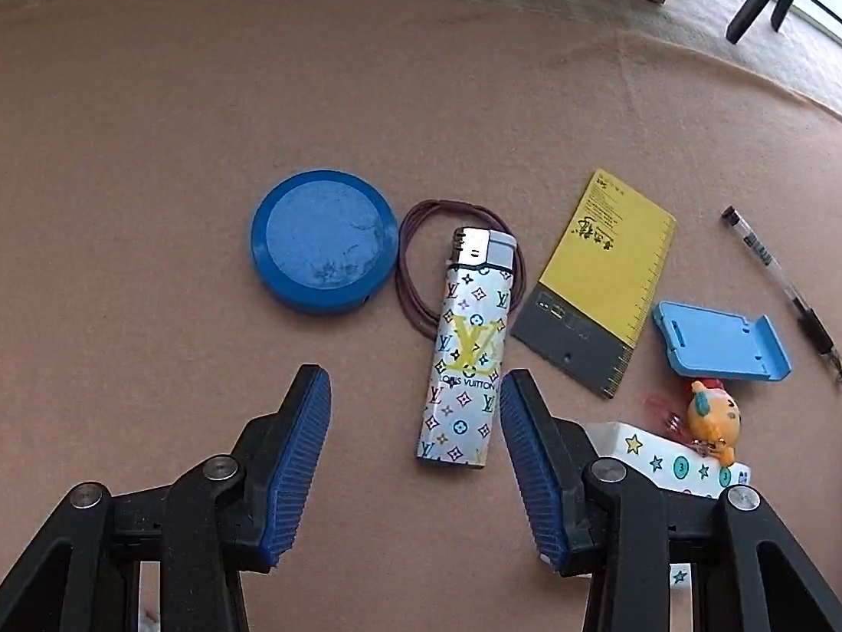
Which side of the yellow ruler card seen at x=586, y=313, right or left in the image, would need padding to protect it from a sideways knock against the blue lid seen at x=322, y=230? Answer: left
Counting objects from the left edge of the photo, would the yellow ruler card seen at x=586, y=313 be counted before the blue lid? Answer: no
